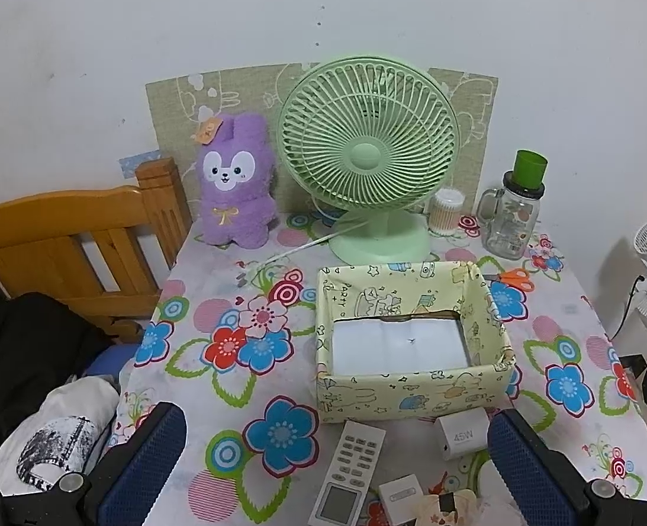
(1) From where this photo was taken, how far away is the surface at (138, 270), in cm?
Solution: Approximately 74.0 cm.
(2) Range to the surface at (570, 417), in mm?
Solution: The camera is 347 mm from the surface at (570, 417).
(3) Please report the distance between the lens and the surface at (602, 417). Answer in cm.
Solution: Roughly 33.8 cm.
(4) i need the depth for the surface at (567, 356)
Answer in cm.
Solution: Approximately 41.6 cm.
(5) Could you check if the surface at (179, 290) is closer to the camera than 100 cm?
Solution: yes
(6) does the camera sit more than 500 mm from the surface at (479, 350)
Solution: no
